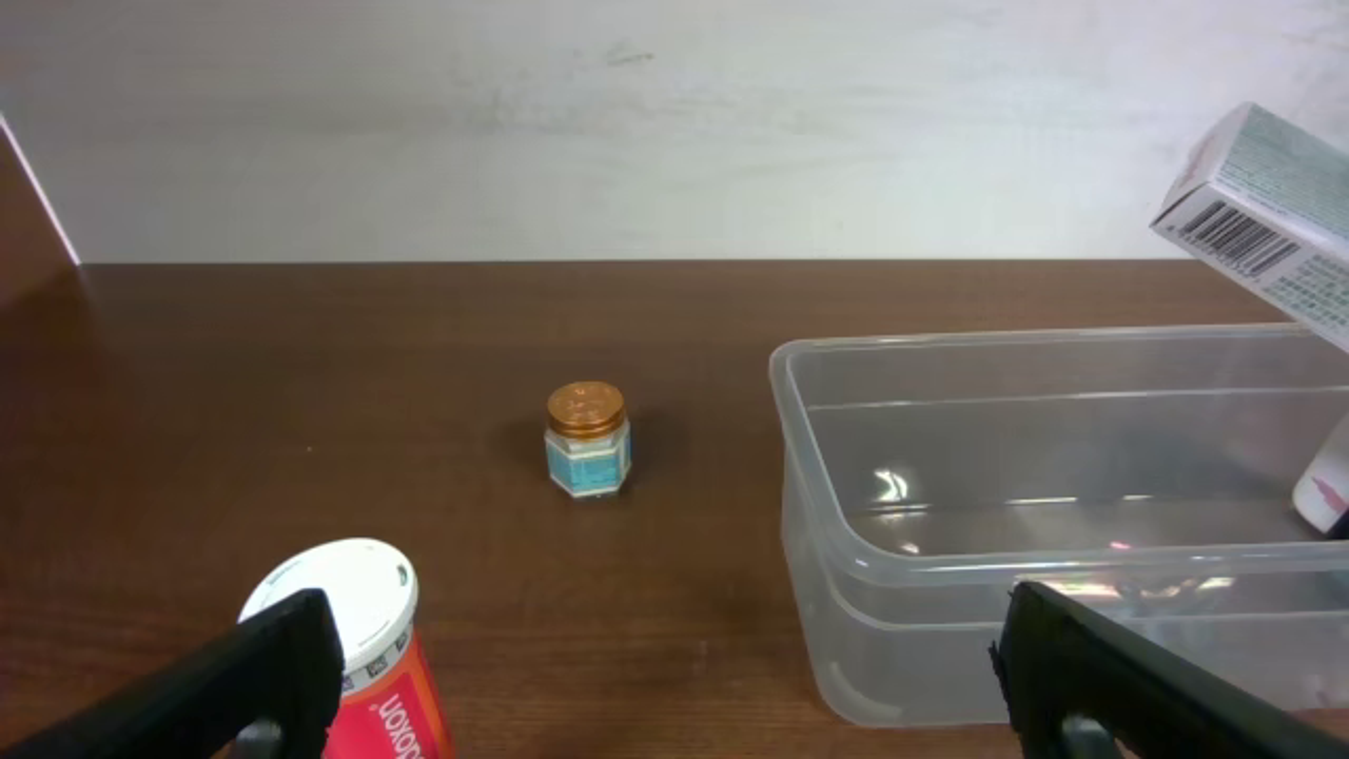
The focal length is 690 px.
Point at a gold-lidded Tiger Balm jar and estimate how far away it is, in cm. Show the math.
Pixel: (587, 439)
Endpoints: (588, 382), (588, 496)
Span in the image = 496 - 382 = 114 px
Physical span ≈ 5.9 cm
Depth = focal length * physical span / span in the image = 690 * 5.9 / 114 = 35.7 cm
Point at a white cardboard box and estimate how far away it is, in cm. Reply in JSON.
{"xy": [1257, 199], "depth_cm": 19.5}
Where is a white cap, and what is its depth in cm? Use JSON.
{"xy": [359, 568], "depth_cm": 16.3}
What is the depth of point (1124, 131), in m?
0.556
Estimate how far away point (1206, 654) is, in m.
0.230
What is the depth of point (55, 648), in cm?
28.3
